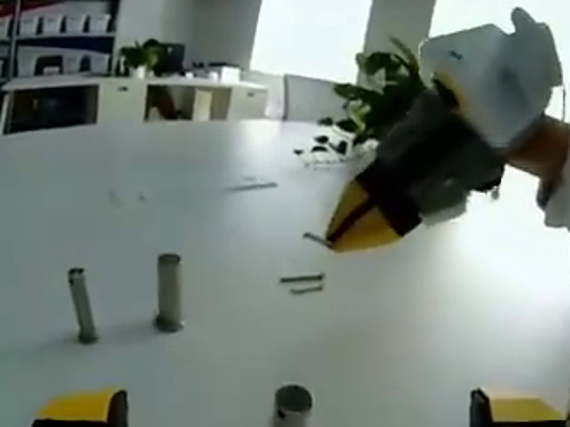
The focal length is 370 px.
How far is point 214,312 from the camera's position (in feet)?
1.049

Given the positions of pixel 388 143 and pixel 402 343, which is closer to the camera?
pixel 388 143

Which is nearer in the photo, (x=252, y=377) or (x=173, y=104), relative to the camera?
(x=252, y=377)

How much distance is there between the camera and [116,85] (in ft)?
8.234

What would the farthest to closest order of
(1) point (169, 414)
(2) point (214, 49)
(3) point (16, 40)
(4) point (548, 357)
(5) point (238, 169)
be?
1. (2) point (214, 49)
2. (3) point (16, 40)
3. (5) point (238, 169)
4. (4) point (548, 357)
5. (1) point (169, 414)

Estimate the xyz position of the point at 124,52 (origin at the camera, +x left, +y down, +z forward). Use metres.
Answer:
(1.456, -1.485, 2.889)

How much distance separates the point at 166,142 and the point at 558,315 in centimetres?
88.1

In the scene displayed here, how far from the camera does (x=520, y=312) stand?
390 millimetres

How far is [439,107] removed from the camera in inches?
8.95

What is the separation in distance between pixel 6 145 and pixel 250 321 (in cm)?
79.7

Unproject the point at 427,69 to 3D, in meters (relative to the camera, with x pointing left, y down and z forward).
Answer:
(-0.082, -0.084, 0.190)

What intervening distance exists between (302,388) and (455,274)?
1.201ft

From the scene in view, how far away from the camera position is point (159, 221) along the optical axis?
465mm

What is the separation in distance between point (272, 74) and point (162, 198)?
12.284 ft

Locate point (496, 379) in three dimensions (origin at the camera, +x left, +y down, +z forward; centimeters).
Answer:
(-20.0, 15.4, 27.7)

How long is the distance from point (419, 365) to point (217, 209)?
14.03 inches

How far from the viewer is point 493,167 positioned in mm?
203

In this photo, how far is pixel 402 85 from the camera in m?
0.858

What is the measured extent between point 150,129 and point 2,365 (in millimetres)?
849

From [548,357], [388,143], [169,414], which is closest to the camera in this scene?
[169,414]

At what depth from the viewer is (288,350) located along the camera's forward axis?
0.290 metres

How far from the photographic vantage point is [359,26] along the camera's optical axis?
117.11 inches

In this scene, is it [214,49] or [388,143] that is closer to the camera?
[388,143]
